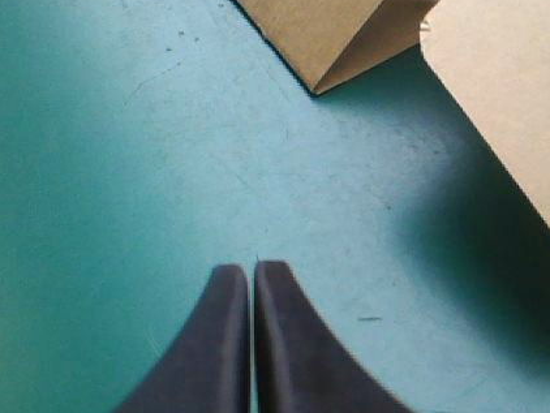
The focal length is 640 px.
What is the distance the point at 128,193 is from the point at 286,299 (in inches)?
8.42

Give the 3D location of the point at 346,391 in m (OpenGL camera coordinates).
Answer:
(0.008, -0.021, -0.078)

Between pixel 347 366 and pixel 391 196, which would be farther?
pixel 391 196

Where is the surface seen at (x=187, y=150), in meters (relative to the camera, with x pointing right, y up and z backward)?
(-0.043, 0.027, -0.312)

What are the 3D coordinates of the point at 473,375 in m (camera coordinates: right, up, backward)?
(0.074, -0.063, -0.256)

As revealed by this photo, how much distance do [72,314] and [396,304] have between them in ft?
0.443

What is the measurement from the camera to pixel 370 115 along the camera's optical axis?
0.317 metres

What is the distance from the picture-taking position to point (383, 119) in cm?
31.5

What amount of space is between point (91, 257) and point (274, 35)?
0.150 meters

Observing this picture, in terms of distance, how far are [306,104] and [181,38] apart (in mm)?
85

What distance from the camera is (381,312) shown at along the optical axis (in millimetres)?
269

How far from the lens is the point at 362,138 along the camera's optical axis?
0.310m

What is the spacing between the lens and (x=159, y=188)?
303mm

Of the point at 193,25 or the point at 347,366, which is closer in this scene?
the point at 347,366

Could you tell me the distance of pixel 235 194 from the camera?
0.980 ft

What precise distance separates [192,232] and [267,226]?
0.034 metres

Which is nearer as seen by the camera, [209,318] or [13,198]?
[209,318]

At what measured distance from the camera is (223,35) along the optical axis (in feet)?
1.145

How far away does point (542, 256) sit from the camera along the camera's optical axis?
0.278 m

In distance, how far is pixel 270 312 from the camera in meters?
0.098

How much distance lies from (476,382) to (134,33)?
0.245 metres
